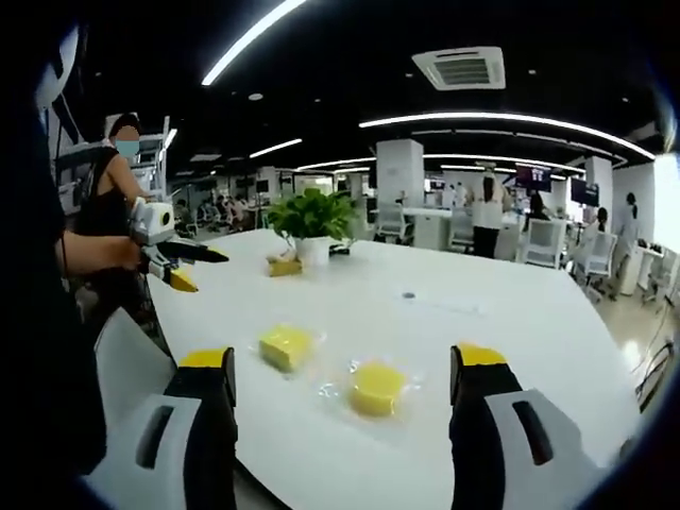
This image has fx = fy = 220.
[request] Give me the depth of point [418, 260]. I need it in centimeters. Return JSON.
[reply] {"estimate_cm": 96.6}
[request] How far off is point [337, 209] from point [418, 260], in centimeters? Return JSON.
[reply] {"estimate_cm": 42.3}
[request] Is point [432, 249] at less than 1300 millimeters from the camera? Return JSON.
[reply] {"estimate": false}
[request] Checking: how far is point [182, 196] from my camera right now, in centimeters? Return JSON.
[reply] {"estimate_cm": 502.5}
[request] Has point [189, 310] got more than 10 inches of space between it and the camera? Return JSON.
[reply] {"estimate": true}
